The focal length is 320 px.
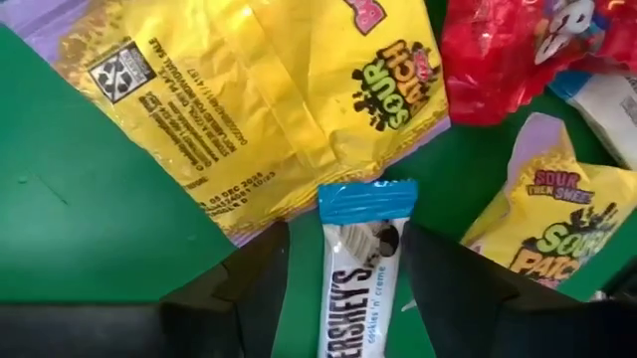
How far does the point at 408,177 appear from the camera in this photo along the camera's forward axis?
4.37 inches

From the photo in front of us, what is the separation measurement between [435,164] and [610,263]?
0.115m

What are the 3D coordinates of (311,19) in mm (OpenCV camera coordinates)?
(-2, -40, 78)

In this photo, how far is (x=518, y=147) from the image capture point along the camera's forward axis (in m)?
0.097

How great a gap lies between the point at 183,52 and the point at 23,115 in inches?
1.80

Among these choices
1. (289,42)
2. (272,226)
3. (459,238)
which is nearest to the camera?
(289,42)

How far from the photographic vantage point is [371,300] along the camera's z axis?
0.394 feet

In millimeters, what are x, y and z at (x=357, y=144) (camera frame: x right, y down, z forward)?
(11, -11, 92)

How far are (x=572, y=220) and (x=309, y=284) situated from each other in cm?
9.1

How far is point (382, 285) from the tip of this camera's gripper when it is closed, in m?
0.024

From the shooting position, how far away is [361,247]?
10.9 cm

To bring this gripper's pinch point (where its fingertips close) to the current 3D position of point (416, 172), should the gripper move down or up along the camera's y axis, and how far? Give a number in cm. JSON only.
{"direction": "up", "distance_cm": 2.2}

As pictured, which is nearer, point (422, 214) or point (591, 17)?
point (591, 17)

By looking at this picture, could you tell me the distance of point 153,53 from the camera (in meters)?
0.074

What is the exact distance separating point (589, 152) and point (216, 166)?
132mm

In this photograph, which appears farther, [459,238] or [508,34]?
[459,238]

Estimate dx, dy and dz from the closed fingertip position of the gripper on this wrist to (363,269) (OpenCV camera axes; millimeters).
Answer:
(5, 12, 4)

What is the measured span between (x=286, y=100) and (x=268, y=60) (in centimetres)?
1.1

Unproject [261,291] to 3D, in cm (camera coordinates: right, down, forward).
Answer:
(-1.3, 2.4, 7.1)

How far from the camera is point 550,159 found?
9.7cm

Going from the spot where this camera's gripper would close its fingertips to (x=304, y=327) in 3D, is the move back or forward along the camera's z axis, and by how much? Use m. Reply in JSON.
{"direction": "forward", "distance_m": 0.023}

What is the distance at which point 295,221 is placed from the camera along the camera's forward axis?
108mm

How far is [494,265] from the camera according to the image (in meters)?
0.073

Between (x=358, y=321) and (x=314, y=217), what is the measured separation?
0.047 metres

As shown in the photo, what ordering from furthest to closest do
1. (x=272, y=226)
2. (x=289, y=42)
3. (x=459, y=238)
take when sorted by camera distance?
1. (x=459, y=238)
2. (x=272, y=226)
3. (x=289, y=42)

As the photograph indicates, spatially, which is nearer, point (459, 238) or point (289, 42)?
point (289, 42)

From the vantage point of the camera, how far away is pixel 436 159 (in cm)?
11.0
